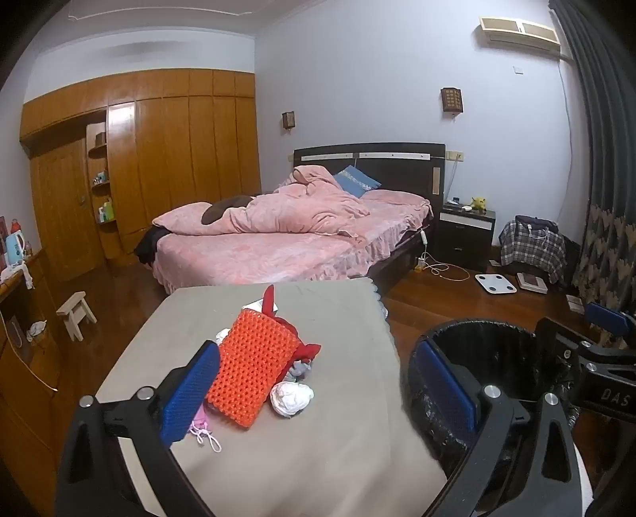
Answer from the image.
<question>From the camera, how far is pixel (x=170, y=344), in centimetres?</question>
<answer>43.6 centimetres.</answer>
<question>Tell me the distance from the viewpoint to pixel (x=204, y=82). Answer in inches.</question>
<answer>93.8 inches.</answer>
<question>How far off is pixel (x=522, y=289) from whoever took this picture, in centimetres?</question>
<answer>137.1 centimetres.</answer>
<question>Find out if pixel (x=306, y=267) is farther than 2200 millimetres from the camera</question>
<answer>No.</answer>
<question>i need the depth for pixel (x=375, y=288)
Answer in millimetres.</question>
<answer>634 millimetres.</answer>
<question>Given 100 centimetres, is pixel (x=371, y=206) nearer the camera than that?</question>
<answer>No.</answer>
